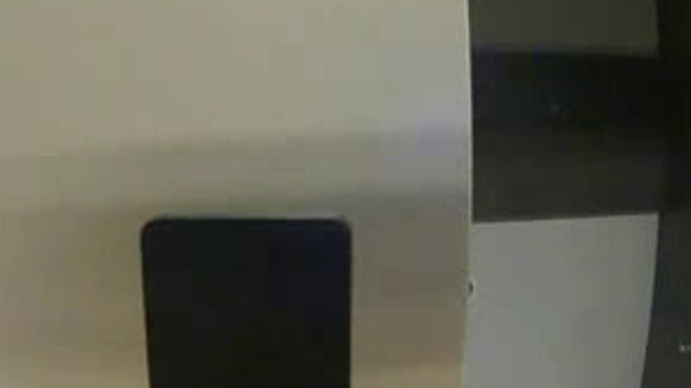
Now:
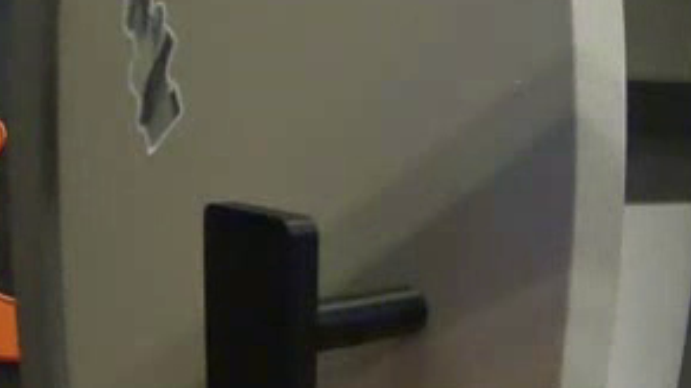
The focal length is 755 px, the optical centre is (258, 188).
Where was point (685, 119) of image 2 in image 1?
[636, 105]
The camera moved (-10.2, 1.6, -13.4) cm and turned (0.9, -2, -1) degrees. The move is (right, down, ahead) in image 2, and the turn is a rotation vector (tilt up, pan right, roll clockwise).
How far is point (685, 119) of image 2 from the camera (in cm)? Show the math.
In image 1: (636, 105)
Lens distortion: too large to triangulate
Estimated depth ≈ 56.6 cm
